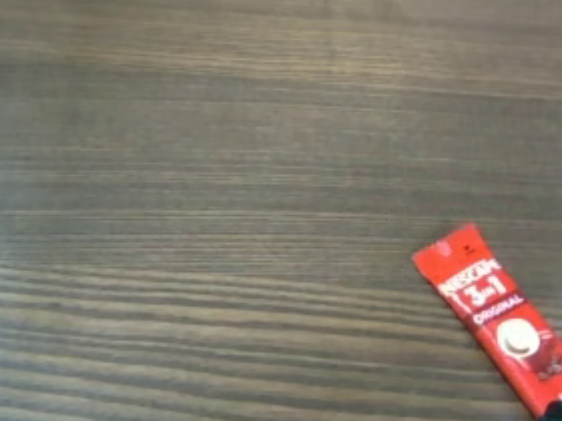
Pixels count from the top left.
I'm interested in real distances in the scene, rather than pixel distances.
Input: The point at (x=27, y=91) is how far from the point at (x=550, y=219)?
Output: approximately 26.7 centimeters
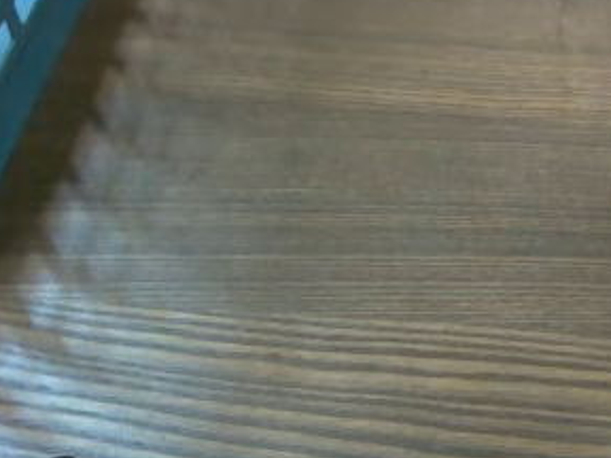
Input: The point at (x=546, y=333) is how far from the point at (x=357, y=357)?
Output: approximately 7.8 centimeters
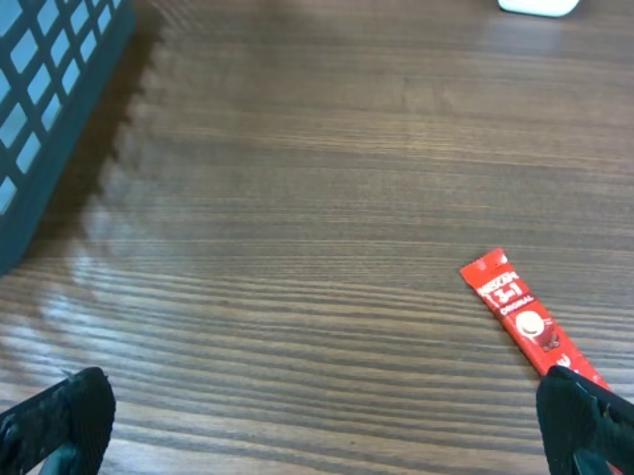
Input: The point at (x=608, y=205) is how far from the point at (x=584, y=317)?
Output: approximately 10.8 centimeters
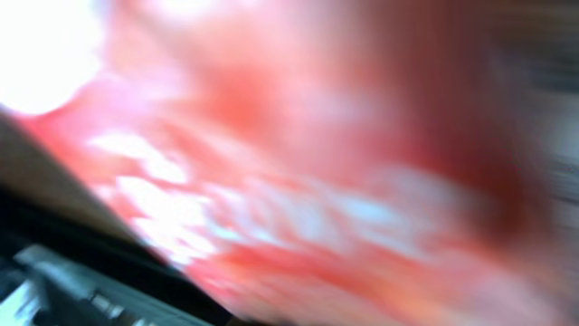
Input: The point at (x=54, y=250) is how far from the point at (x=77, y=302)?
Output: approximately 3.4 centimeters
